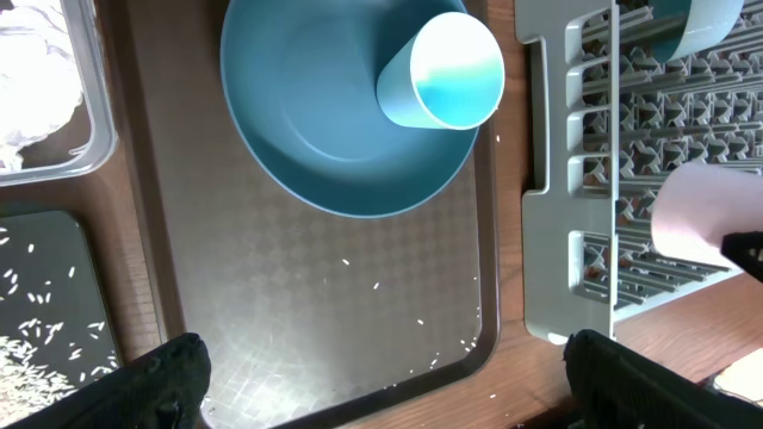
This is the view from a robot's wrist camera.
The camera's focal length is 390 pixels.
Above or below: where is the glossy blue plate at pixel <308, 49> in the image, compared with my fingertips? above
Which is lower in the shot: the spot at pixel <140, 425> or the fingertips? the spot at pixel <140, 425>
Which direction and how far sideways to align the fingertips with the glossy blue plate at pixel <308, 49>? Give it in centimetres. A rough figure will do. 6 left
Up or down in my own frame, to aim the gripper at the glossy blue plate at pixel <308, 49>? up
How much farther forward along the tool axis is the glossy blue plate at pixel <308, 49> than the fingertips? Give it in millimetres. 257
